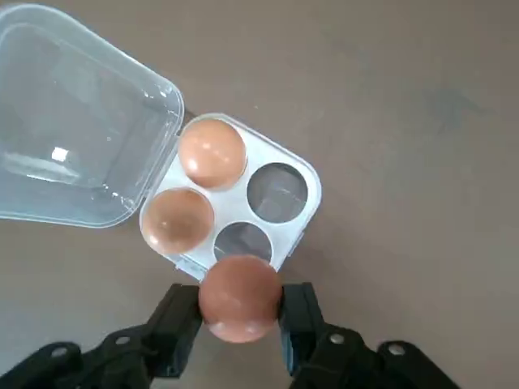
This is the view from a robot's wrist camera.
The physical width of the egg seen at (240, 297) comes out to 3.2 cm.
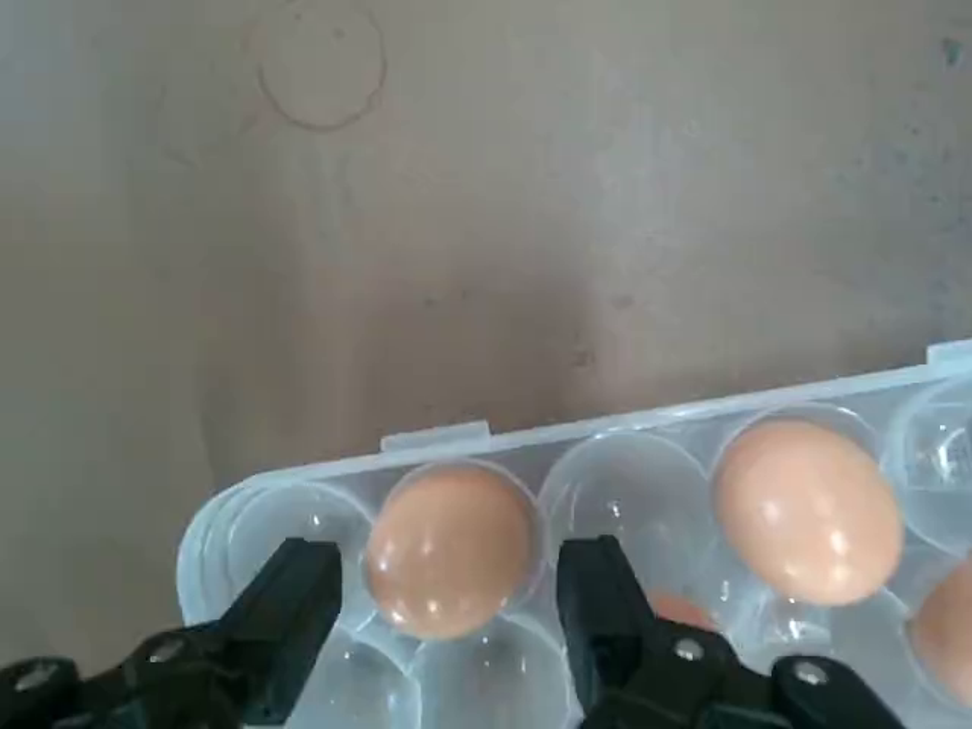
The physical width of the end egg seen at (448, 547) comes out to 4.3 cm.
